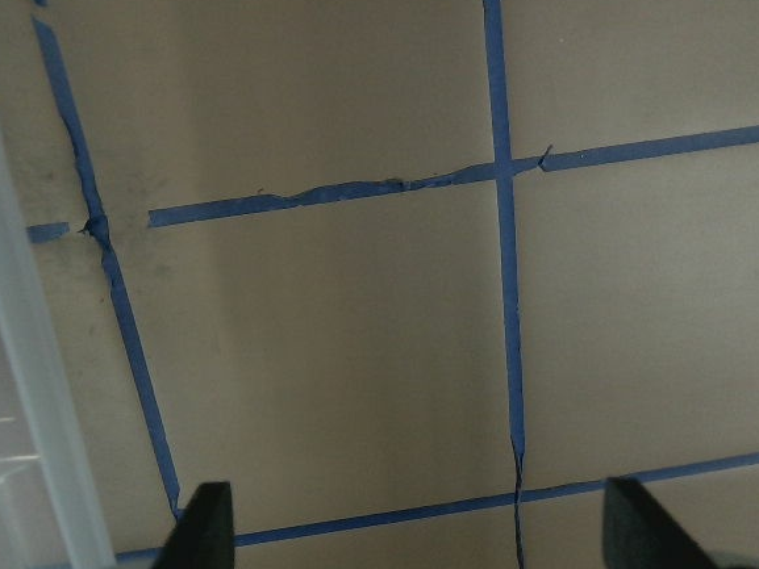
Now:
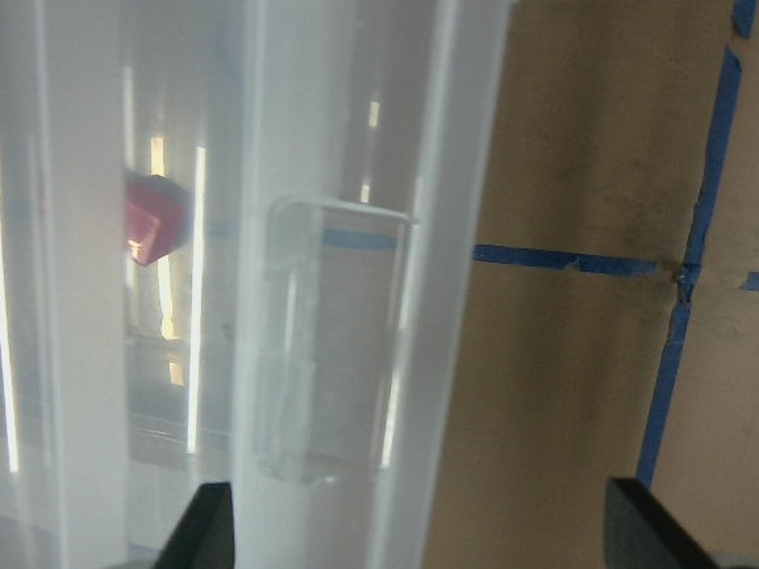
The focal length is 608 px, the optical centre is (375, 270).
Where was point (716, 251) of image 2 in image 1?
[112, 201]
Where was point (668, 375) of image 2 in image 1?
[127, 318]
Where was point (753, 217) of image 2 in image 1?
[128, 163]
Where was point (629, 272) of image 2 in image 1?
[48, 237]
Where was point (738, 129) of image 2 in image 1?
[77, 88]
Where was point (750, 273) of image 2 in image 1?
[150, 212]
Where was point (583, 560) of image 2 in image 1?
[138, 499]
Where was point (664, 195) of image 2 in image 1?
[44, 161]
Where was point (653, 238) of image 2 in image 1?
[53, 202]
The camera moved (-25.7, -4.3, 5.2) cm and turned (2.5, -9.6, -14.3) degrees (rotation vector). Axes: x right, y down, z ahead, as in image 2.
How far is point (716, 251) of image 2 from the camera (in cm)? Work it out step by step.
Same point in image 1: (112, 201)
Lens distortion: small
With the camera's turn undone = (112, 201) rotated by (-2.5, 9.6, 14.3) degrees = (246, 184)
Shift in x = 246 - 716 = -470 px
Pixels from centre = 246 - 375 = -129 px
Depth = (focal length * move right - pixels from centre * move ahead) / shift = (608 * (-25.7) - (-129) * 5.2) / (-470) = (-15625.6 - (-670.8)) / (-470) = -14954.8 / (-470) = 31.8 cm
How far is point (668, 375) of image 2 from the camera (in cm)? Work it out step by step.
Same point in image 1: (127, 318)
Lens distortion: small
With the camera's turn undone = (127, 318) rotated by (-2.5, 9.6, 14.3) degrees = (231, 294)
Shift in x = 231 - 668 = -437 px
Pixels from centre = 231 - 375 = -144 px
Depth = (focal length * move right - pixels from centre * move ahead) / shift = (608 * (-25.7) - (-144) * 5.2) / (-437) = (-15625.6 - (-748.8)) / (-437) = -14876.8 / (-437) = 34.0 cm
